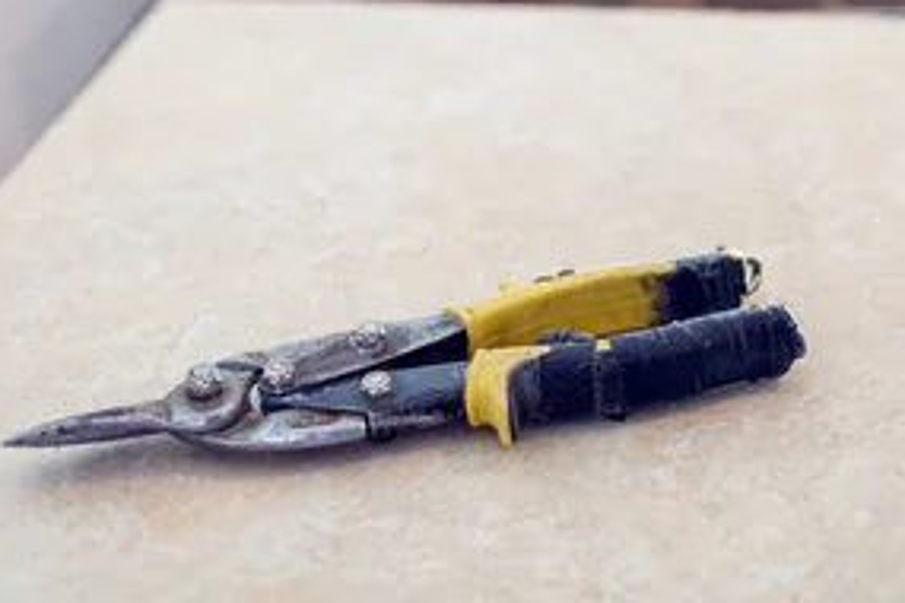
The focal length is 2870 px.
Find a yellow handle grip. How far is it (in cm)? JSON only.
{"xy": [611, 299], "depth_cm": 93.9}
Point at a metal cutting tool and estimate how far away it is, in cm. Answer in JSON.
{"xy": [474, 366], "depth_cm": 90.3}
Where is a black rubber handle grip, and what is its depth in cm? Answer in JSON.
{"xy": [652, 366], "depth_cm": 90.7}
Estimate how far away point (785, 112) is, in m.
1.052
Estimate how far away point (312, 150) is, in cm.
103.6
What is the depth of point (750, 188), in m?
1.011
